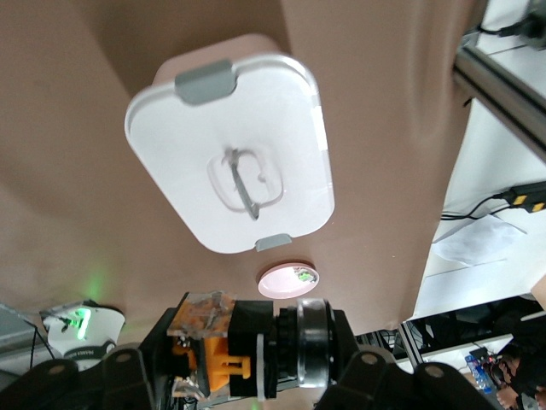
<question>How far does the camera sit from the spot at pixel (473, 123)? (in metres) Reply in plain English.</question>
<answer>0.667 m, roughly.</answer>
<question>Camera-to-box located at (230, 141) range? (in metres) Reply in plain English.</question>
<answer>It's roughly 0.421 m from the lens.</answer>
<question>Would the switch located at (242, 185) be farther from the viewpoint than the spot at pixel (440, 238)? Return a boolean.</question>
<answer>False</answer>
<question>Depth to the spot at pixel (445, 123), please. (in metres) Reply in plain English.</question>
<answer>Estimated at 0.649 m.</answer>
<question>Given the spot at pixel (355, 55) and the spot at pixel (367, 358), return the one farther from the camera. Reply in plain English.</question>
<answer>Looks like the spot at pixel (355, 55).</answer>
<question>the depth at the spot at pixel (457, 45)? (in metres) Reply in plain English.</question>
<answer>Its depth is about 0.533 m.</answer>
